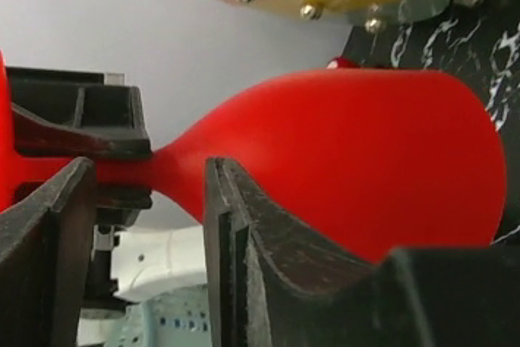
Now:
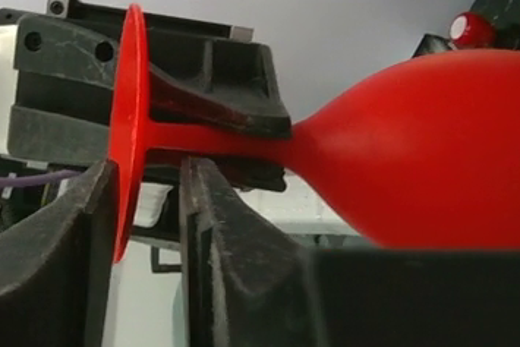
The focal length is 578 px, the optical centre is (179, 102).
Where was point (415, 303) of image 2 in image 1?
on the gripper
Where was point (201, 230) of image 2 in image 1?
on the gripper
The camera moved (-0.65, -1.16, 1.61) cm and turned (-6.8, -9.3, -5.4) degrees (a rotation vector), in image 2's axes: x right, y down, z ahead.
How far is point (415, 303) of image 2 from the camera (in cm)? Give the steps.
In image 1: it moves with the camera, so can't triangulate
Estimated depth ≈ 3.2 cm
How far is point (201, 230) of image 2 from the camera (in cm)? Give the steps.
In image 1: it moves with the camera, so can't triangulate
Estimated depth ≈ 9.3 cm
